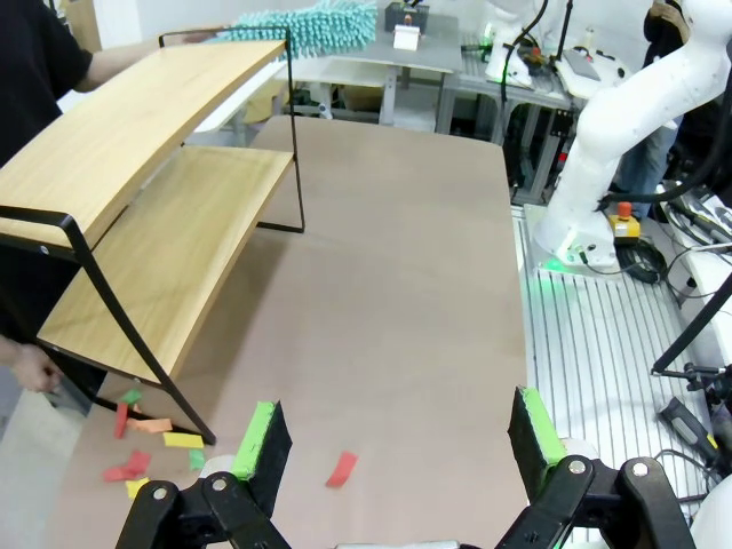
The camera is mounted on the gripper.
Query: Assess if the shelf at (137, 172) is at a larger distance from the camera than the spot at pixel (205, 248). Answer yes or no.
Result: No
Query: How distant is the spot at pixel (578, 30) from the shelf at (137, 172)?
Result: 3.478 metres
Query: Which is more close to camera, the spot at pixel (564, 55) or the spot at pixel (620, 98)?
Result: The spot at pixel (620, 98)
